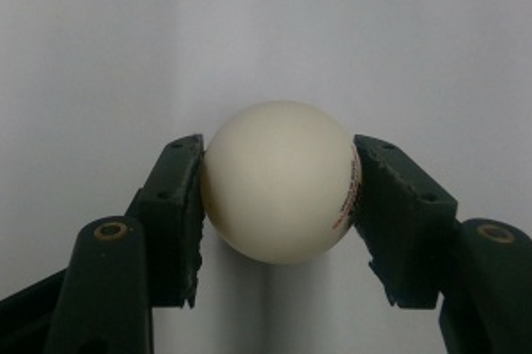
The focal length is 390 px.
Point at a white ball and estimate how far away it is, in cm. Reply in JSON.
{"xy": [282, 172], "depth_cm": 7.2}
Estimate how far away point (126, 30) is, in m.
0.14
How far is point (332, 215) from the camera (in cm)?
7.4
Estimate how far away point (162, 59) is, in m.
0.14
